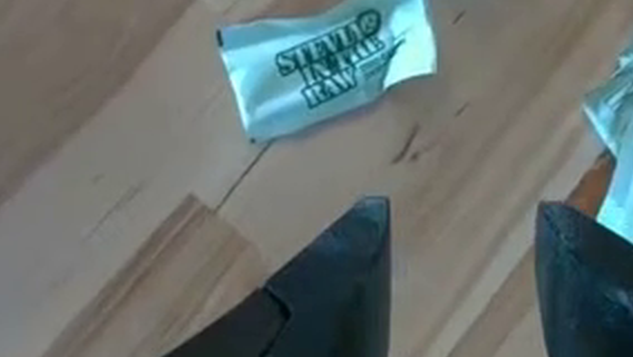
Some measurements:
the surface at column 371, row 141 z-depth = 21.0 cm
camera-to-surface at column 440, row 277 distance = 21.6 cm
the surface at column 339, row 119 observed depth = 20.8 cm
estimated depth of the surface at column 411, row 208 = 21.4 cm
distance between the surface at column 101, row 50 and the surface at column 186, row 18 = 2.3 cm
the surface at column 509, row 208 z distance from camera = 22.0 cm
